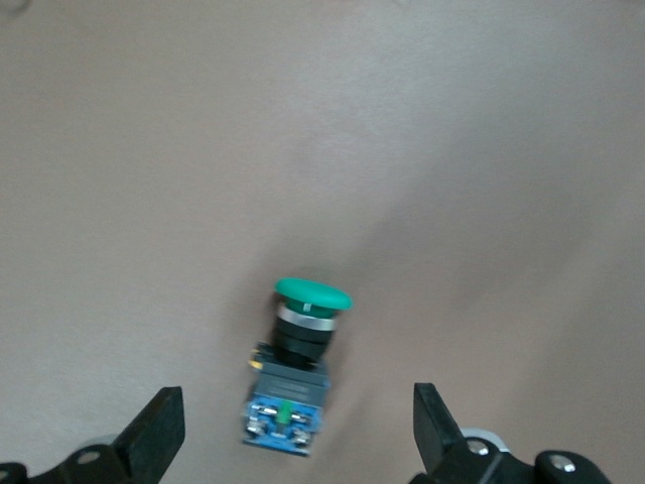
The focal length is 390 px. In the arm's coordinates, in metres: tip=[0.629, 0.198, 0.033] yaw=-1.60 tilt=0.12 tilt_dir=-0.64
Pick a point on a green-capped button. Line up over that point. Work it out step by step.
Green-capped button: pixel (309, 297)
Spot straight below the gripper: (301, 381)
Offset right in the image ≈ 0.004 m
Offset up in the image ≈ 0.038 m
Image right, in the arm's axes = (cos(yaw), sin(yaw)) = (cos(-1.60), sin(-1.60)) = (-0.029, -1.000)
Image up, in the arm's axes = (-sin(yaw), cos(yaw)) = (1.000, -0.029)
Move = offset right × image right + offset up × image up = 0.004 × (-0.029, -1.000) + 0.038 × (1.000, -0.029) = (0.038, -0.005) m
New position = tip + move = (0.629, 0.198) + (0.038, -0.005) = (0.667, 0.193) m
Length of the move = √(0.038² + (-0.005)²) = 0.038 m
Lined up to begin with (within 0.02 m)? 0.038 ≥ 0.02, so no
